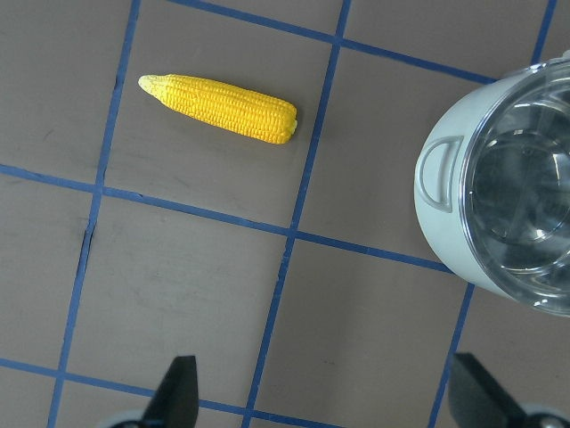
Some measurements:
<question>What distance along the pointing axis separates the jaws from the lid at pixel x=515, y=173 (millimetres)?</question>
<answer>328 millimetres.</answer>
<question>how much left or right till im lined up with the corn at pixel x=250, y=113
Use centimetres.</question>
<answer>Left by 5.3 centimetres.</answer>
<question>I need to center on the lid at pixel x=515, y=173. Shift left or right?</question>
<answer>Right.</answer>
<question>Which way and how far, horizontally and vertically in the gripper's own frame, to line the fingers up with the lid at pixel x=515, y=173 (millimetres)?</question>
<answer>Right by 253 millimetres, then up by 72 millimetres.</answer>
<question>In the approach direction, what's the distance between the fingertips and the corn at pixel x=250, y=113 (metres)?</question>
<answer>0.307 metres.</answer>
